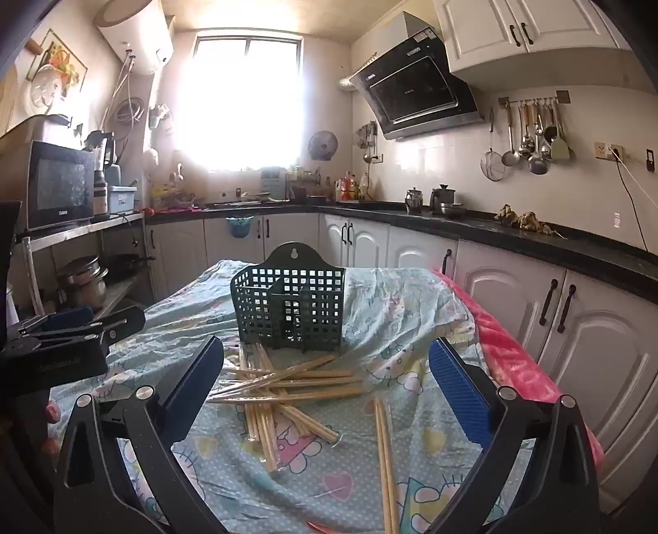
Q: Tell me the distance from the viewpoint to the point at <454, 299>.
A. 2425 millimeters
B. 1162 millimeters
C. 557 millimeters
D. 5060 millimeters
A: C
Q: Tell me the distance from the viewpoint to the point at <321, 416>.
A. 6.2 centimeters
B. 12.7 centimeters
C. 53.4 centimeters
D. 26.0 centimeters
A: D
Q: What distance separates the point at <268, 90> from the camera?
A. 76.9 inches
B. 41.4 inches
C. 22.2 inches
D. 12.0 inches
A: A
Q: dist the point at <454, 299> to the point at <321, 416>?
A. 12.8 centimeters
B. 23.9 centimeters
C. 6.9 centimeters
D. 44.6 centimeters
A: D
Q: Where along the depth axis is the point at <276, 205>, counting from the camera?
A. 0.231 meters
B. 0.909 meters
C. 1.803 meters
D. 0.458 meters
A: C
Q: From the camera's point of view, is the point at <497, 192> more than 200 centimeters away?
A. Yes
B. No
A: B
